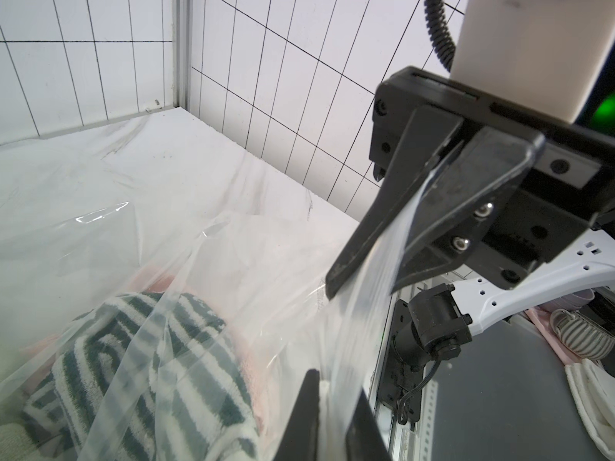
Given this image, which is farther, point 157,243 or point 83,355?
point 157,243

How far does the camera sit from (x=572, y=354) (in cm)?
56.9

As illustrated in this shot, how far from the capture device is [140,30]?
1.876 feet

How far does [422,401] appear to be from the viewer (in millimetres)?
408

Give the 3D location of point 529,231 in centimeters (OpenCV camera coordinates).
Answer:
(9.4, 0.0, 10.6)

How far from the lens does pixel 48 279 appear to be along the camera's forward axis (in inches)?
13.32

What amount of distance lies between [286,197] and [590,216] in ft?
1.807

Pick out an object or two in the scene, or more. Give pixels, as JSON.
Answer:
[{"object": "green-and-white striped towel", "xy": [139, 360]}]

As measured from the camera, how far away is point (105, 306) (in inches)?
11.60

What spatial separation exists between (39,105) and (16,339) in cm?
41.3

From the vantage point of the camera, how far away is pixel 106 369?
0.262m

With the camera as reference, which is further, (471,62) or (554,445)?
(554,445)

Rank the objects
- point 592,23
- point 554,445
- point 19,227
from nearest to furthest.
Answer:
point 592,23 → point 19,227 → point 554,445

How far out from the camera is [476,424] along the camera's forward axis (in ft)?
1.351

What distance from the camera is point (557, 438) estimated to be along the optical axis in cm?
43.8

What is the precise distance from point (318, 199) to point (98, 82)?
0.516 meters

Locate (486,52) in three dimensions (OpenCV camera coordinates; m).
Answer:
(0.071, -0.066, 0.099)

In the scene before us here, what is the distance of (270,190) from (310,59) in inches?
11.12
